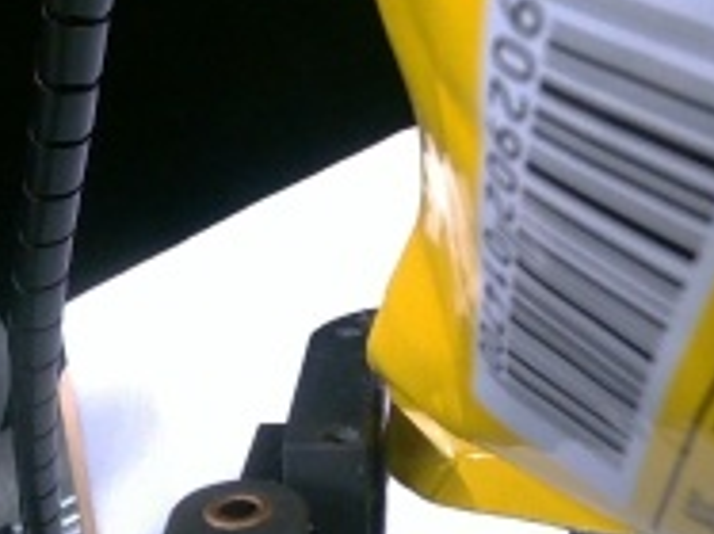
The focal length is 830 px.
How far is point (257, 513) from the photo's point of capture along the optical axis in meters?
0.07

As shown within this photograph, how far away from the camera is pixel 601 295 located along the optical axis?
2.12 inches

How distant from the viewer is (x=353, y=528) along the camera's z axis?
3.19 inches

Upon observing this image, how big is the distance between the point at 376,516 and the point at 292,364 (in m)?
0.22

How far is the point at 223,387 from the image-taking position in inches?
12.20

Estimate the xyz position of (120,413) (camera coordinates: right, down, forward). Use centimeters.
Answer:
(-8.9, 5.6, 31.8)

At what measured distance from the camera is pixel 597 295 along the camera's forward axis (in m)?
0.05

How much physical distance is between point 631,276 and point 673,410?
1.0 centimetres

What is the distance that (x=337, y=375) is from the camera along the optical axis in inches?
3.82

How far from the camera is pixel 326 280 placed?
33.5cm

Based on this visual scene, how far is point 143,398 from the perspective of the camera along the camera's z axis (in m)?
0.32

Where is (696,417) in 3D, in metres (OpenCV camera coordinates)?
(0.022, 0.010, 0.053)

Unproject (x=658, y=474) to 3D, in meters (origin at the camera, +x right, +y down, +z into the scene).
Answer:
(0.022, 0.015, 0.058)

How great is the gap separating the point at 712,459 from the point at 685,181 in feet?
0.07

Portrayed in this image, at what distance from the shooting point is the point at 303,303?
330 mm
